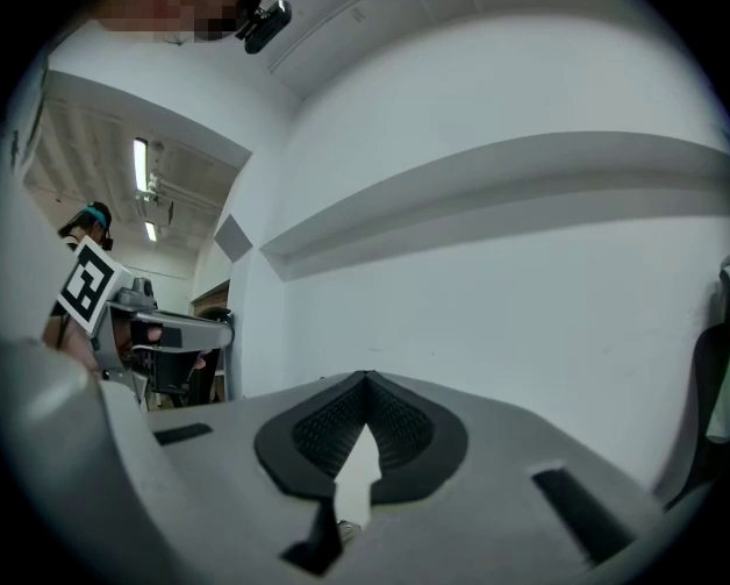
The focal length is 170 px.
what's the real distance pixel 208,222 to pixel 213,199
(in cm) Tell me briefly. A string stretched from pixel 208,222 to pixel 213,199 would measure 99 centimeters.
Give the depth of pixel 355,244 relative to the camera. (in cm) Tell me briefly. The camera is separated from pixel 355,244 by 65 centimeters.
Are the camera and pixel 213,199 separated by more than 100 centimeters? Yep.
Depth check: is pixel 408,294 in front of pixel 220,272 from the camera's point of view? Yep.
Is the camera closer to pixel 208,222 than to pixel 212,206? Nope.
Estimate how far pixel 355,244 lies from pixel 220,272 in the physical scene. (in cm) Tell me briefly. In the real scene, pixel 220,272 and pixel 355,244 are separated by 163 centimeters, point to point.
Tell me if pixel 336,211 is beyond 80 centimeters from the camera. Nope.
